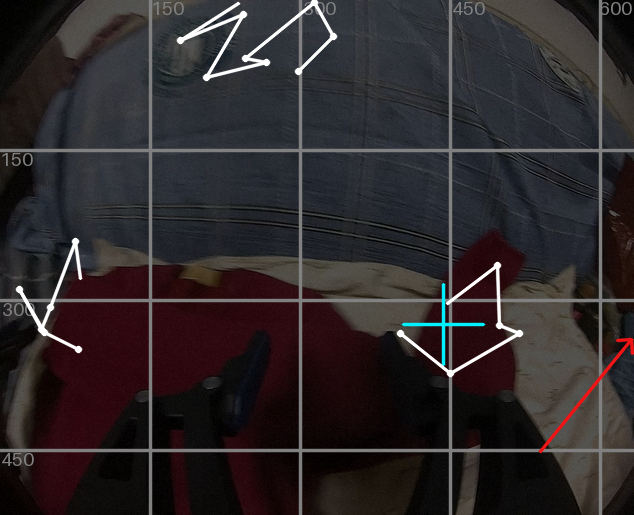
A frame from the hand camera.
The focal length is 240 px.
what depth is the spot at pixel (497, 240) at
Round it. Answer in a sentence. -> The camera sees the spot at pixel (497, 240) at a depth of 25 cm.
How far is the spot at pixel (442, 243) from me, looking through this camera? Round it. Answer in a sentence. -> The spot at pixel (442, 243) is at a depth of 27 cm.
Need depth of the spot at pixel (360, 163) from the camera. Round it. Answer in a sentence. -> The spot at pixel (360, 163) lies at roughly 25 cm from the camera.
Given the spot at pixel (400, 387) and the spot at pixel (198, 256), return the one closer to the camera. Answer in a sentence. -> Comparing the spot at pixel (400, 387) and the spot at pixel (198, 256), the smaller distance from the camera belongs to the spot at pixel (400, 387).
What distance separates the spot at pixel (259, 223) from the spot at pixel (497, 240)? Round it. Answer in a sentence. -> Taking depth into account, the spot at pixel (259, 223) and the spot at pixel (497, 240) are 30 cm apart.
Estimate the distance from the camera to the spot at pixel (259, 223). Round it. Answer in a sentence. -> In camera coordinates, the spot at pixel (259, 223) has a depth of 28 cm.
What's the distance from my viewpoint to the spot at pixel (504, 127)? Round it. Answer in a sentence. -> The distance between the camera and the spot at pixel (504, 127) comes out to 21 cm.
